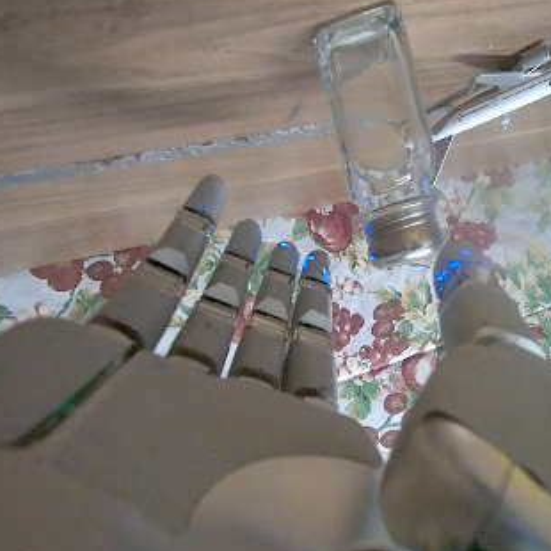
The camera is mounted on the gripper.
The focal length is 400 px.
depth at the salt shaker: 6.5 inches
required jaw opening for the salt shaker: 1.5 inches
